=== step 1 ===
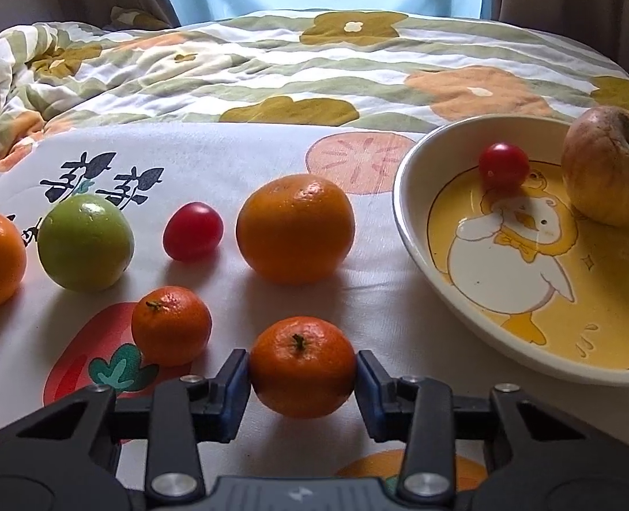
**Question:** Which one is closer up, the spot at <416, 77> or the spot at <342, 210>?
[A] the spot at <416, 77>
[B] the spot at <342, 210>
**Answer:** B

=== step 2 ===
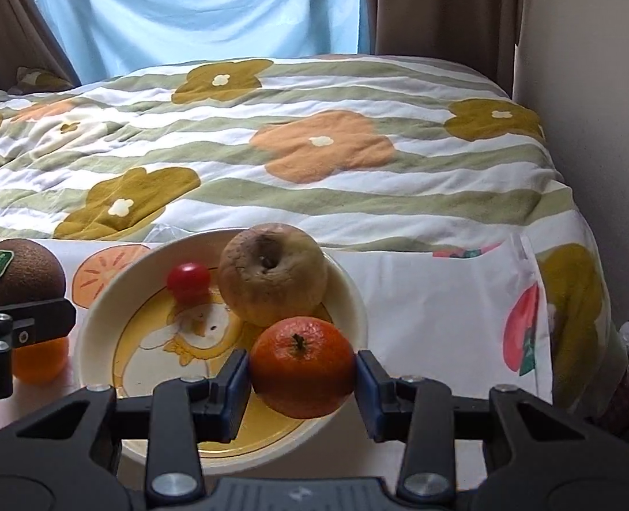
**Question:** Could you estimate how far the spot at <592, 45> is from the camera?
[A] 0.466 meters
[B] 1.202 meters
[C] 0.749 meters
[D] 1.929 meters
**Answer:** C

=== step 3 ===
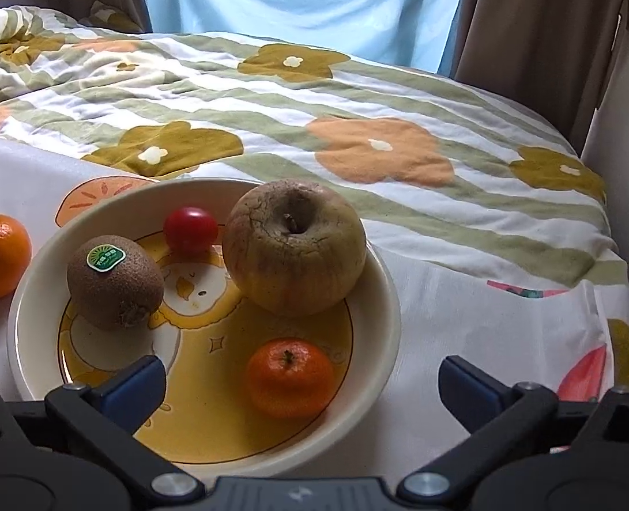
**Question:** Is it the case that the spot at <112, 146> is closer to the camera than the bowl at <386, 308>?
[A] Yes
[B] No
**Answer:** B

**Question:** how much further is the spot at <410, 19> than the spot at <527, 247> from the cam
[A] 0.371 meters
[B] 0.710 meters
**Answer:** B

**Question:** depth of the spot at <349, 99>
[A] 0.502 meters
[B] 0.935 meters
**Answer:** B

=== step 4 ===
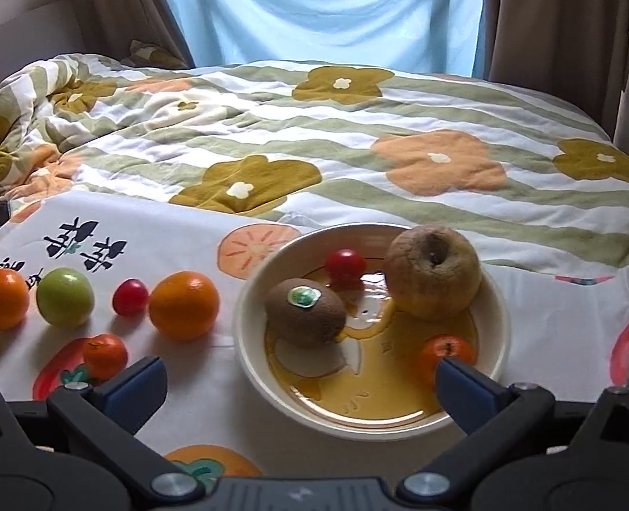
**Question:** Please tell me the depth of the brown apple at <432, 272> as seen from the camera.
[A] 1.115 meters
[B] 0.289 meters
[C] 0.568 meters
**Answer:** B

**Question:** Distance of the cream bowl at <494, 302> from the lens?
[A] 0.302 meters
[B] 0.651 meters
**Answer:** A

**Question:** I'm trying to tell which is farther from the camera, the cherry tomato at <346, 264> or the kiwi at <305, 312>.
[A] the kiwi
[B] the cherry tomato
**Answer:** B

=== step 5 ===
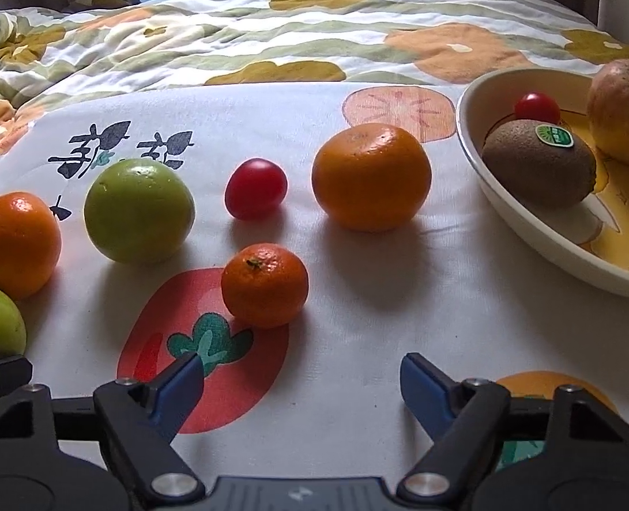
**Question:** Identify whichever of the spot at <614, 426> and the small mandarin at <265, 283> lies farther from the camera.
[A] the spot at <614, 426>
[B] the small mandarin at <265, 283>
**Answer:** B

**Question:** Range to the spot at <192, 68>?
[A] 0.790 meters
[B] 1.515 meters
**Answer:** A

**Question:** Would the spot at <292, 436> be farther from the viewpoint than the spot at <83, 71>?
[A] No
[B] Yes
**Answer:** A

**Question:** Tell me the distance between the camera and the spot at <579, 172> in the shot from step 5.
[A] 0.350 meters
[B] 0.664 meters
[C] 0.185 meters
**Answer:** C

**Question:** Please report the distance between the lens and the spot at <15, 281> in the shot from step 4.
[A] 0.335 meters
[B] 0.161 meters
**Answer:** A

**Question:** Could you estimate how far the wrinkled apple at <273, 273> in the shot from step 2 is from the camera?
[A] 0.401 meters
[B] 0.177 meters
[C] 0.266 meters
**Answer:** C

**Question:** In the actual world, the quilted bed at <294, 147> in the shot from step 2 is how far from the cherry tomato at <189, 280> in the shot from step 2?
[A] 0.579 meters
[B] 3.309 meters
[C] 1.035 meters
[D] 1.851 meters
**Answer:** A

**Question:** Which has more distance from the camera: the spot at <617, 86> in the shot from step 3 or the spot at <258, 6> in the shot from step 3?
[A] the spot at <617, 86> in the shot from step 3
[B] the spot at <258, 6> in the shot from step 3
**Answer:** B

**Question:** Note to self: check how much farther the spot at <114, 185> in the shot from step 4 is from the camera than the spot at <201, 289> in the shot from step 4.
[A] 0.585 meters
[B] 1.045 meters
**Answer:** A

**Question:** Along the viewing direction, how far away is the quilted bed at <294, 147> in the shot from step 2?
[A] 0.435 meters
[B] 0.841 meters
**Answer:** B

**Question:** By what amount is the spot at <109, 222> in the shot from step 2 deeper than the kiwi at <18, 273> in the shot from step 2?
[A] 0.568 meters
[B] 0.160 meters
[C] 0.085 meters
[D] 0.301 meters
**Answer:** A

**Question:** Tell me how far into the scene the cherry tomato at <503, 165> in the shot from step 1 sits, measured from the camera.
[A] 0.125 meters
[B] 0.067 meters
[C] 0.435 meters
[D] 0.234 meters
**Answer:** D

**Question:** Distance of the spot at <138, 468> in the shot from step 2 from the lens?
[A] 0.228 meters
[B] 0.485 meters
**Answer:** A

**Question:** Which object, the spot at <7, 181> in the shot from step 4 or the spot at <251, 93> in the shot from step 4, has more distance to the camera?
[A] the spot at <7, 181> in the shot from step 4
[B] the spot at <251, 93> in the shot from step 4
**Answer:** B

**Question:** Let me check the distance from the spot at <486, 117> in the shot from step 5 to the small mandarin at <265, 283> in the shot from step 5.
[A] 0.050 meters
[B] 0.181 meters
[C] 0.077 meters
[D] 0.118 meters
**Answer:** B

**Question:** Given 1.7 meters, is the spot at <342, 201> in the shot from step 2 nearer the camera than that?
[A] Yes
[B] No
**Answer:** A

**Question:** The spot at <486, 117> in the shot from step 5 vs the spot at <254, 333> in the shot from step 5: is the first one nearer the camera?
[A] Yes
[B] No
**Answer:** B

